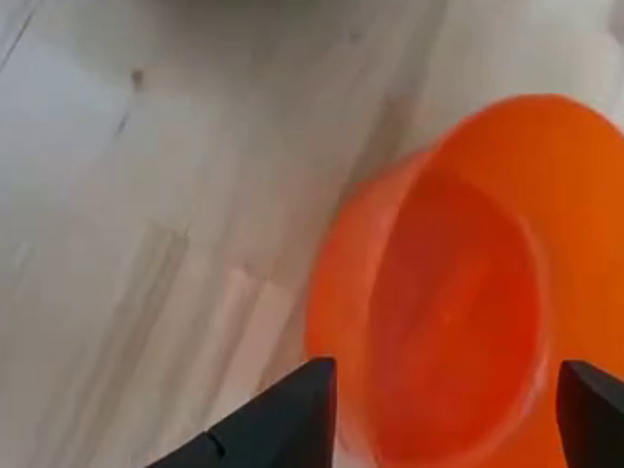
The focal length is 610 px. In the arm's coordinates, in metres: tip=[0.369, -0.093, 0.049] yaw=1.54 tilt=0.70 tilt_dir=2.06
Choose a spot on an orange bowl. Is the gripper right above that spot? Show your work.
Orange bowl: at (496, 271)
Where the gripper would land: (375, 370)
Gap right in the picture ≈ 0.073 m
Gap up in the picture ≈ 0.021 m
Picture right, in the arm's axes = (cos(yaw), sin(yaw)) = (cos(1.54), sin(1.54)) = (0.031, 1.000)
Picture up, in the arm's axes = (-sin(yaw), cos(yaw)) = (-1.000, 0.031)
Move = gap right × picture right + gap up × picture up = 0.073 × (0.031, 1.000) + 0.021 × (-1.000, 0.031) = (-0.019, 0.074) m
Target = tip + move = (0.369, -0.093) + (-0.019, 0.074) = (0.350, -0.019) m
Length of the move = √((-0.019)² + 0.074²) = 0.076 m
Lined up (within 0.02 m)? 0.076 ≥ 0.02, so no
